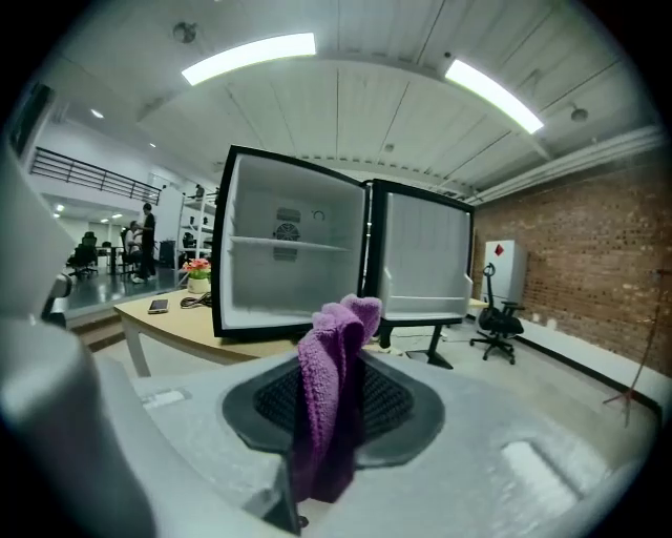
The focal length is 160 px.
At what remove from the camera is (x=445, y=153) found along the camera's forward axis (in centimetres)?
193.9

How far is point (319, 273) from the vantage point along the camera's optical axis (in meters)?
0.554

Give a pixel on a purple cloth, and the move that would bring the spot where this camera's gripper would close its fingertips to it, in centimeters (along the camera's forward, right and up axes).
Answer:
(333, 400), offset (-3.0, 0.4, -2.0)

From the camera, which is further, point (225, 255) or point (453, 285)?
point (453, 285)

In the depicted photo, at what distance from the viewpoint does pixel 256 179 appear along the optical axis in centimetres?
40.0

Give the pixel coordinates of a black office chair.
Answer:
(495, 321)

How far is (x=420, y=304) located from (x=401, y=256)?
0.507 feet

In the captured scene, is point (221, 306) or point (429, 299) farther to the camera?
point (429, 299)

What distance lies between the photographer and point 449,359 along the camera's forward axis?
1.418m

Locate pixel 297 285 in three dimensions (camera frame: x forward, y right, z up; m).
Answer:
(0.527, -0.138, -0.043)

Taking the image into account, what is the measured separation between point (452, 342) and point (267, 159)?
8.516 feet

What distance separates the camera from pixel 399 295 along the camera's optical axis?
449 mm

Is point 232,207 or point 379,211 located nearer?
point 232,207

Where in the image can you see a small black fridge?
(289, 276)

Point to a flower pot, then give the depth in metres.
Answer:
[196,276], 0.688 metres

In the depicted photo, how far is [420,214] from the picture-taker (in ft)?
1.497

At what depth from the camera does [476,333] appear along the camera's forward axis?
79.35 inches

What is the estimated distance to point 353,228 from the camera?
19.98 inches

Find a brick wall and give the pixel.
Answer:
(572,264)

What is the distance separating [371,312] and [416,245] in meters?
0.437

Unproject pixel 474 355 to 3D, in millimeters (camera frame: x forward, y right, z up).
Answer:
(1433, 1619, -992)

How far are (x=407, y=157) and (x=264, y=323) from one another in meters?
3.166
